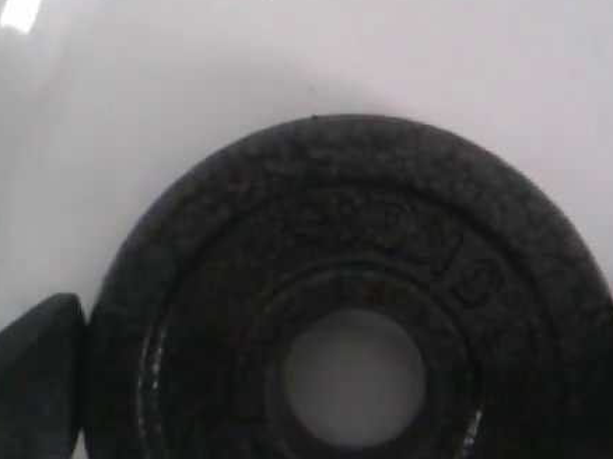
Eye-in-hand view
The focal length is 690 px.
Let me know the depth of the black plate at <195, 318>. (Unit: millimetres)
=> 100 millimeters.
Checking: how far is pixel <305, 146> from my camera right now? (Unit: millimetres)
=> Close to 97 millimeters.
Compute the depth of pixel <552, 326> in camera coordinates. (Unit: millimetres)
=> Roughly 96 millimeters.
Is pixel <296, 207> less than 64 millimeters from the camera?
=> no
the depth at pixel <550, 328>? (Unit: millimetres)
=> Estimated at 96 millimeters.
